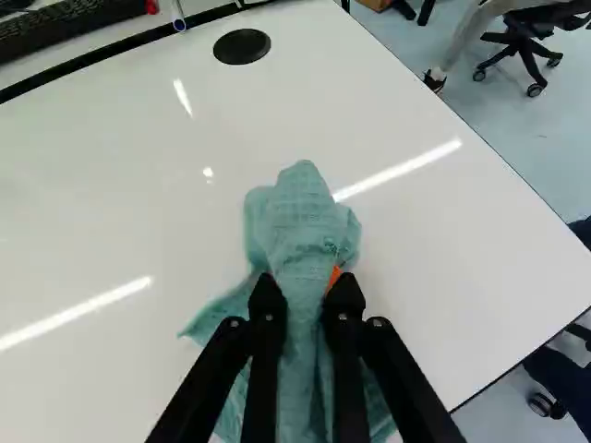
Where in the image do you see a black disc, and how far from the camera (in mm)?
[242, 45], 339 mm

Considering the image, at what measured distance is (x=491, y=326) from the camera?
188 mm

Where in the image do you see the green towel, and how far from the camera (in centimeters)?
[301,230], 14.3 centimeters

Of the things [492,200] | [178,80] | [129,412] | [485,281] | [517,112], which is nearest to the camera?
[129,412]

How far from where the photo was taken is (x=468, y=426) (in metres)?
0.761

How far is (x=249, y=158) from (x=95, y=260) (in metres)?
0.193

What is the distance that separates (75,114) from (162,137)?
0.150 metres

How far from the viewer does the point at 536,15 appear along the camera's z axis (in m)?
1.042

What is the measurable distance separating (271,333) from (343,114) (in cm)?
27.1

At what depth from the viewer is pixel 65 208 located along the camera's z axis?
0.245m

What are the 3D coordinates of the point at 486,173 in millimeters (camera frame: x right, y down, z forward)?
(205, -64, 245)

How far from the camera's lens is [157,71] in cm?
32.7

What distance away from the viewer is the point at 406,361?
4.01 inches

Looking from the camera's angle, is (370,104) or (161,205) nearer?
(161,205)

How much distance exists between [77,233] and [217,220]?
6.05 inches

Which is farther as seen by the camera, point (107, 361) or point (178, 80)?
point (178, 80)

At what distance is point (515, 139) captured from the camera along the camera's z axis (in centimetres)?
126.1

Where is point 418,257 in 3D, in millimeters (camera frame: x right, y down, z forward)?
(110, 27, 212)

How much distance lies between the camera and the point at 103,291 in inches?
8.23
